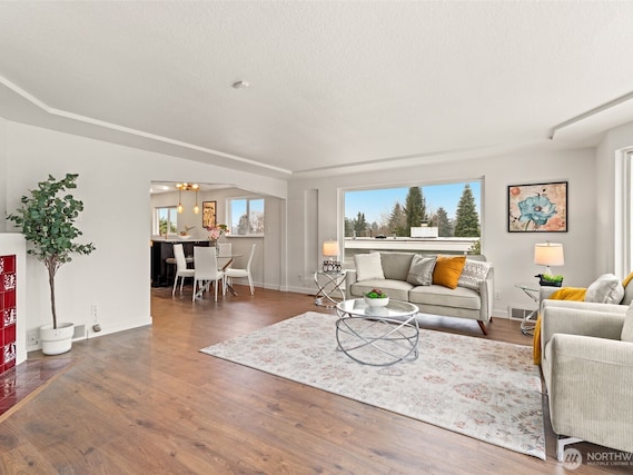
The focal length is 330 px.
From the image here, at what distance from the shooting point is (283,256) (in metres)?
7.14

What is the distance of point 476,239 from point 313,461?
4590 millimetres

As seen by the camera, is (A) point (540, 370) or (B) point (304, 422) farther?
(A) point (540, 370)

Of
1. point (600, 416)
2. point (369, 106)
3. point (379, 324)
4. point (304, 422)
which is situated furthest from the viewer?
point (379, 324)

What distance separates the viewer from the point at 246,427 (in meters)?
2.05

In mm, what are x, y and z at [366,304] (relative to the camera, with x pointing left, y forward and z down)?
(-542, 3650, 728)

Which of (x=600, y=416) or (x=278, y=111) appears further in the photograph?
(x=278, y=111)

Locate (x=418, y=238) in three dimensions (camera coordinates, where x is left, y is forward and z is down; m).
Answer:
(-1.78, 5.88, 0.02)

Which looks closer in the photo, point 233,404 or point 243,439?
point 243,439

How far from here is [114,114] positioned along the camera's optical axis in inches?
122

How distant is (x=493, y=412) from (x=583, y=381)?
70 centimetres

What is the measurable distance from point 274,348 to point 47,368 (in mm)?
2028

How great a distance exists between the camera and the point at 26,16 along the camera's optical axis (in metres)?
1.71

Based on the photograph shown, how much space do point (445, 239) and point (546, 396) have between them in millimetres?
3405

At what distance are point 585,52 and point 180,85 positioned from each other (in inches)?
110

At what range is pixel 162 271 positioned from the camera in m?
7.53

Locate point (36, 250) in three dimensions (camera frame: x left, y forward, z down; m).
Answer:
(2.86, 3.32, 0.14)

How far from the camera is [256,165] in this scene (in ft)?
17.7

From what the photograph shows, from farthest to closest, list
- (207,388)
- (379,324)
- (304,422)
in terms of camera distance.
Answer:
(379,324) > (207,388) > (304,422)

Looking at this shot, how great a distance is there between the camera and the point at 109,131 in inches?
138

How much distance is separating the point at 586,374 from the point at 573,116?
2753 mm

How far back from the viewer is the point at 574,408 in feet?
5.80

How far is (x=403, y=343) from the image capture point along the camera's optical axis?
3.63 metres
